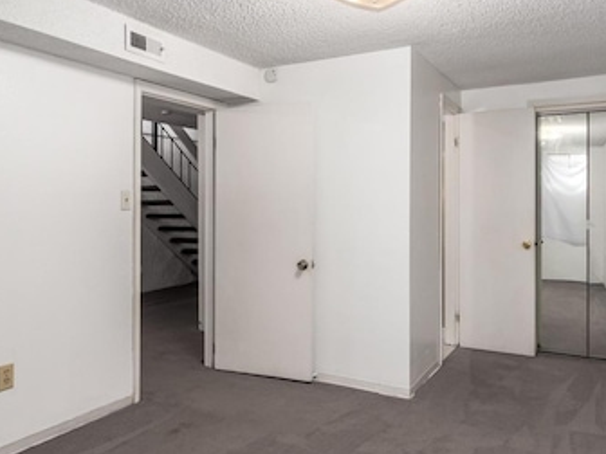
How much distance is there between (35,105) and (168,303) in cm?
424

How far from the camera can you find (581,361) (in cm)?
459

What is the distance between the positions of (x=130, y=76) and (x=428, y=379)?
9.41 feet

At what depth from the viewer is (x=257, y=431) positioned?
3.04 meters

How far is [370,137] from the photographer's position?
146 inches

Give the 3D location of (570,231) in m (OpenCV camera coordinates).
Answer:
(2.49, 0.03, 5.45)

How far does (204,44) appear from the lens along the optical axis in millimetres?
3386

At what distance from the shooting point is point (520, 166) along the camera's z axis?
4.72 meters

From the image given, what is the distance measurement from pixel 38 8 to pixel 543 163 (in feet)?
15.1

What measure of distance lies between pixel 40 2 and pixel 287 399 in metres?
2.66

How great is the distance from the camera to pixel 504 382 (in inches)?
157

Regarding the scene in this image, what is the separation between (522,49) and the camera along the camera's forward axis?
12.1 ft

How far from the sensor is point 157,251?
751 centimetres

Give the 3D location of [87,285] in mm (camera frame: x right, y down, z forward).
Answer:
(-1234, 332, 3044)

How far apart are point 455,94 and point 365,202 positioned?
5.50 feet

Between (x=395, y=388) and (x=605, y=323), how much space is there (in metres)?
2.92

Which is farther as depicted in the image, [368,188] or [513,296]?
[513,296]

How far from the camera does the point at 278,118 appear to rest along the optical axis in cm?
388

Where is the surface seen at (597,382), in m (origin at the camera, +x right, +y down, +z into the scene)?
(1.99, 1.05, 4.03)

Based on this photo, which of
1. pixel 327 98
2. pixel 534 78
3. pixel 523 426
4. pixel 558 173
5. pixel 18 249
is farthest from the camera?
pixel 558 173

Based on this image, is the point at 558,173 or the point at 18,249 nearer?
the point at 18,249

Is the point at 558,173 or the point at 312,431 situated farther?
the point at 558,173

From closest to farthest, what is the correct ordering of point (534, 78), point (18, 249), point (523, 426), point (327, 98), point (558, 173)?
point (18, 249), point (523, 426), point (327, 98), point (534, 78), point (558, 173)
